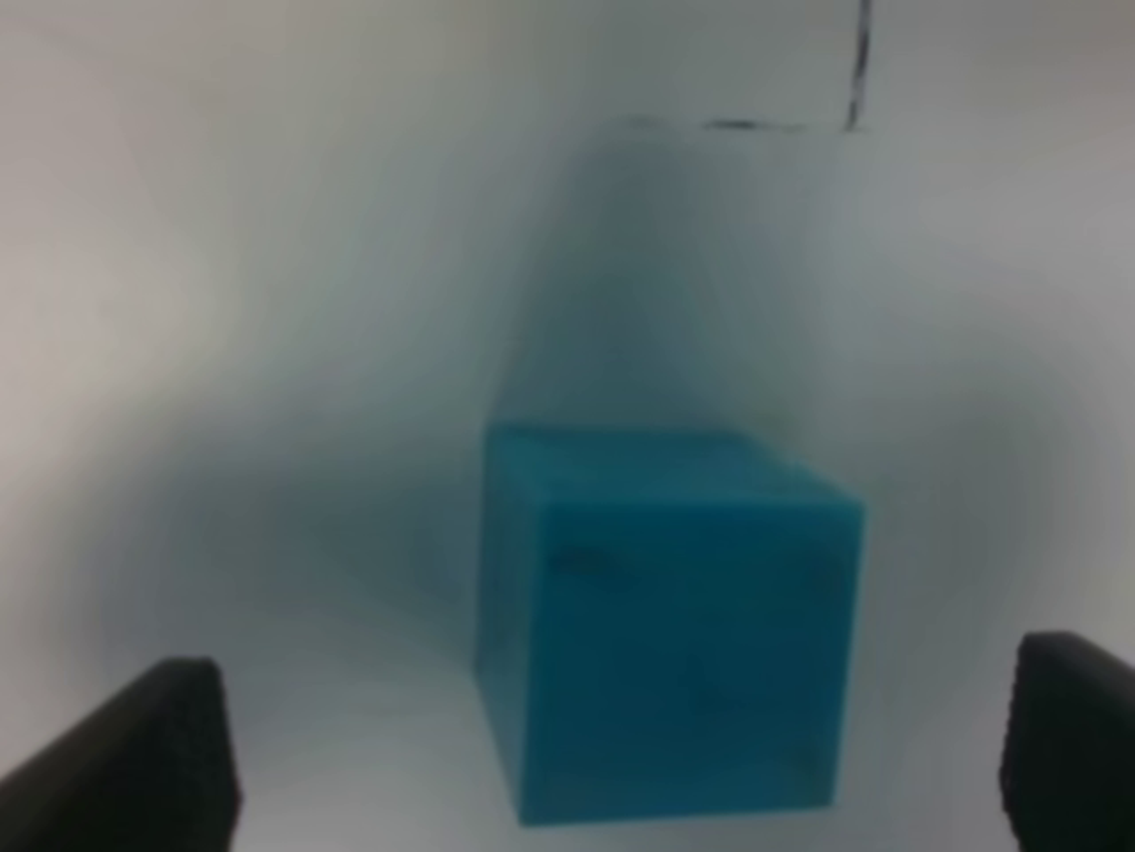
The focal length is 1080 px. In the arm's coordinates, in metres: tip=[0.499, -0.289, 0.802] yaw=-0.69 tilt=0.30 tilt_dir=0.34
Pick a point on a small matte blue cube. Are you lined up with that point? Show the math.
Small matte blue cube: pixel (673, 622)
Going straight down, the gripper lands at: (588, 687)
Error right in the image ≈ 0.010 m
Error up in the image ≈ 0.007 m
Image right, in the arm's axes = (cos(yaw), sin(yaw)) = (cos(-0.69), sin(-0.69)) = (0.771, -0.637)
Image up, in the arm's axes = (-sin(yaw), cos(yaw)) = (0.637, 0.771)
Move = error right · image right + error up · image up = 0.010 · (0.771, -0.637) + 0.007 · (0.637, 0.771) = (0.012, -0.001) m
New position = tip + move = (0.499, -0.289) + (0.012, -0.001) = (0.511, -0.290) m
Distance to move = √(0.012² + (-0.001)²) = 0.012 m
Lined up (within 0.02 m)? 0.012 < 0.02, so yes
